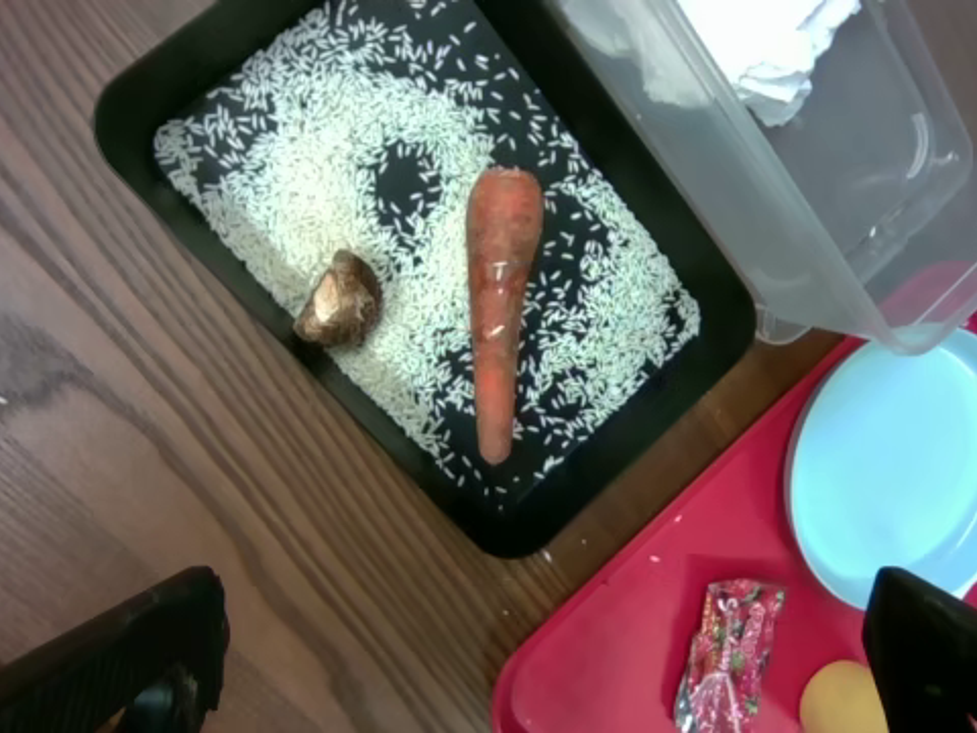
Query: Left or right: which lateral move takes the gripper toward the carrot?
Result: left
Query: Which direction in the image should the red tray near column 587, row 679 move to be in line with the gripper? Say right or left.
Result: left
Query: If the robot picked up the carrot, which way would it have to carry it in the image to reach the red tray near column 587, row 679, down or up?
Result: down
